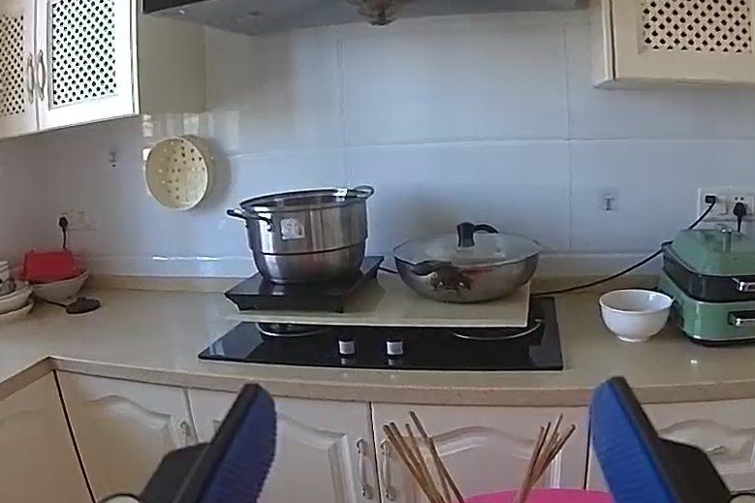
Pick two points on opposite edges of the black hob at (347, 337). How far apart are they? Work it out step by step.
Physical size ≈ 74.5 cm
Edges: (214, 341), (558, 333)
Size in pixels = sqrt((558 - 214)^2 + (341 - 333)^2) = 344 px
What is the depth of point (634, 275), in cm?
145.9
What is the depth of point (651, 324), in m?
1.111
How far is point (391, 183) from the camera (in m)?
1.545
